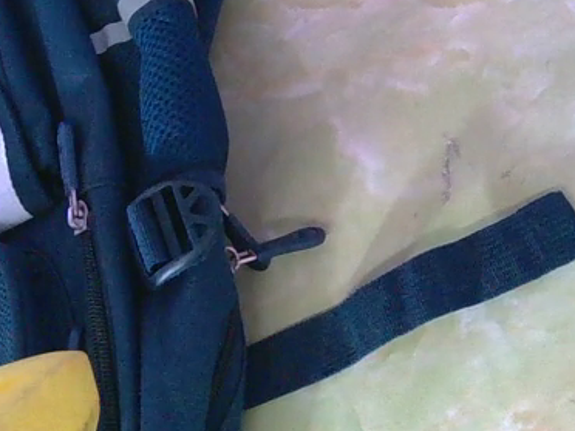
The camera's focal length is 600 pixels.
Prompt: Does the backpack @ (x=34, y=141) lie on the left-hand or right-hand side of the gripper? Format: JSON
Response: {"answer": "left"}

